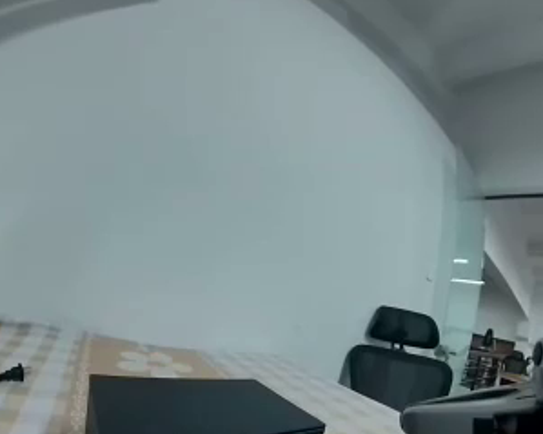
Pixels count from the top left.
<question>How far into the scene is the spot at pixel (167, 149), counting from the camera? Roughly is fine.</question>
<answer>Approximately 79 centimeters</answer>
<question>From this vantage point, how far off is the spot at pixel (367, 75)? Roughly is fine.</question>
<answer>Approximately 150 centimeters</answer>
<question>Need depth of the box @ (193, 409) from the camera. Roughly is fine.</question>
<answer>Approximately 18 centimeters</answer>
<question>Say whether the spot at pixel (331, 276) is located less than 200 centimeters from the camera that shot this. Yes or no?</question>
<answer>Yes</answer>
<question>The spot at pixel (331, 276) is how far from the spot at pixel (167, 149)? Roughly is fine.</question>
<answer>Approximately 77 centimeters</answer>
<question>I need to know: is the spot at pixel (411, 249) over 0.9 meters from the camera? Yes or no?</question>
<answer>Yes</answer>
